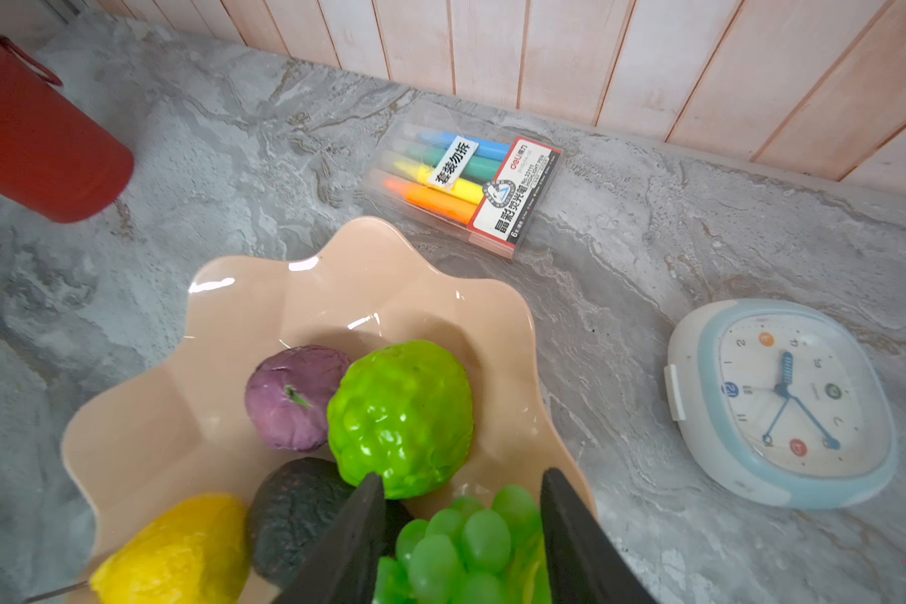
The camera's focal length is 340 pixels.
### Which way must you shift to be aligned with the purple fruit at pixel (293,382): left or right?
left

### Is the bright green bumpy fruit at pixel (400,407) at a distance of less than 3 centimeters from the tips of the gripper fingers? Return a boolean.
false

### Is the fruit bowl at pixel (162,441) positioned less than 40 centimeters from the arm's fingertips? Return a boolean.
true

